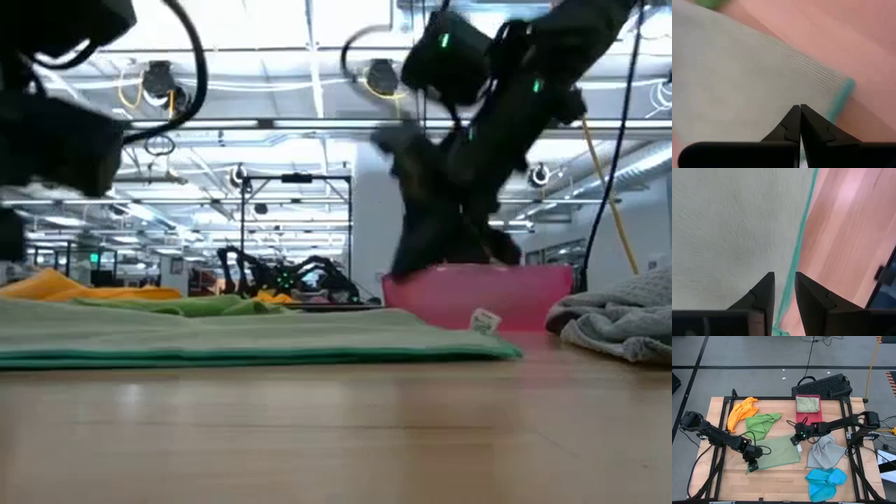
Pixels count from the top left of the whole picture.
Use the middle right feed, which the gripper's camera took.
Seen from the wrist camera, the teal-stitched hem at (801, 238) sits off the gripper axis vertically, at 2 cm up.
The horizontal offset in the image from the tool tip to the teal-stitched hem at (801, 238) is 2 cm right.
